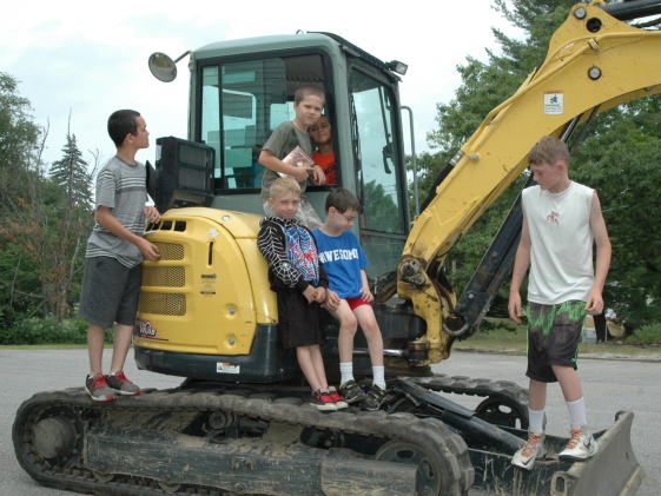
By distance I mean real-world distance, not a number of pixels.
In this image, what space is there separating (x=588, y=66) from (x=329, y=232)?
6.26ft

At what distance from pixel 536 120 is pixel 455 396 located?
455cm

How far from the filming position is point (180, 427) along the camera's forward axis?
16.2 ft

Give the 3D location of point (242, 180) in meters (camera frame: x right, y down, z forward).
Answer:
(-0.64, -0.48, 5.37)

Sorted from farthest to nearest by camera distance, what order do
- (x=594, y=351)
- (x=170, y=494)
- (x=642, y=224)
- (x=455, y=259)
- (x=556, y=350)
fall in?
(x=455, y=259), (x=642, y=224), (x=594, y=351), (x=170, y=494), (x=556, y=350)

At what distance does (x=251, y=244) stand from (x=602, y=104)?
2.36 m

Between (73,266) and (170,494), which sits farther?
(73,266)

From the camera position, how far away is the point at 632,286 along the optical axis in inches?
929

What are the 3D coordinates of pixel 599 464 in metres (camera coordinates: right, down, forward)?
(1.49, 1.20, 4.11)

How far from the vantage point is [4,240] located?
130ft

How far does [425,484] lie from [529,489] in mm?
547

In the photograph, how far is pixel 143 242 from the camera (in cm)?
481

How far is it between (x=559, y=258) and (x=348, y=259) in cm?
130

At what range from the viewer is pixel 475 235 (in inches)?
849

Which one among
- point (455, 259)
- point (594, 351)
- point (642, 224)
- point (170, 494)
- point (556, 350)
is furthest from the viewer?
point (455, 259)

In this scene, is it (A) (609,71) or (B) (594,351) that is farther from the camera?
(B) (594,351)

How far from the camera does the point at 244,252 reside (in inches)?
182

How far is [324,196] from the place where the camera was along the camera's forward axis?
5.04 m

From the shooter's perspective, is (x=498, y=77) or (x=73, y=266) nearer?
(x=498, y=77)

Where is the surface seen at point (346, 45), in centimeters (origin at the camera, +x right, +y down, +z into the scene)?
(11, -141, 517)

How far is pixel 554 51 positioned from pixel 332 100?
1.47m

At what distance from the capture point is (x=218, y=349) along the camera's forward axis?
4.63 m

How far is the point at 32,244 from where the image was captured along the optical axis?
28940mm
